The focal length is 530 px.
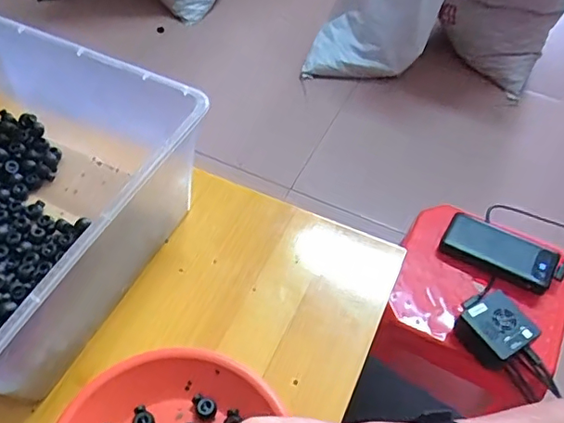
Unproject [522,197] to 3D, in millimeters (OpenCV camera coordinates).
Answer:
(651, -39, 1473)

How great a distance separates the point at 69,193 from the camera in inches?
22.44

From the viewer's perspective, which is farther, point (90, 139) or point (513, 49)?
point (513, 49)

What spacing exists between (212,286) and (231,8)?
3.545ft

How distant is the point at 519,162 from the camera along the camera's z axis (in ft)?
4.654

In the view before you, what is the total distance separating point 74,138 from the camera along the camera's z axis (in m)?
0.600

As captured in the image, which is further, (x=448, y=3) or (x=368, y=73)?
(x=368, y=73)

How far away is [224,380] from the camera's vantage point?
1.457 feet

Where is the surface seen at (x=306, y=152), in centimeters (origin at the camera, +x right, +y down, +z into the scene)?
(7.4, -18.1, 163.3)

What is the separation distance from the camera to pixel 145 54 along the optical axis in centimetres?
150.3

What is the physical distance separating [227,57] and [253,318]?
1.133 m

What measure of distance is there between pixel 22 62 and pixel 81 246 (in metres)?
0.277

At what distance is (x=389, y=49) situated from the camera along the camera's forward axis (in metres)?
1.269

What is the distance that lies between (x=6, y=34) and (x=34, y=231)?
202 millimetres

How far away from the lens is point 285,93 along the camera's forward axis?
1.505 m

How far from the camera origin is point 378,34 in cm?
132.2

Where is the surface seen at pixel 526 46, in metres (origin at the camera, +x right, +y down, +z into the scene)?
(0.603, -0.407, 1.343)

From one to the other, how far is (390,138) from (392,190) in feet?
0.701

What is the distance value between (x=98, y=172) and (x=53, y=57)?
0.130 metres

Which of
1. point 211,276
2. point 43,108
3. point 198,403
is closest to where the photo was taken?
point 198,403

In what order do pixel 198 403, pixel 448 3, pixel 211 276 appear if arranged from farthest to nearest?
pixel 448 3, pixel 211 276, pixel 198 403

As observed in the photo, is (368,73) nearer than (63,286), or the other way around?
(63,286)

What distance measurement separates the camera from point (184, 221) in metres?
0.545
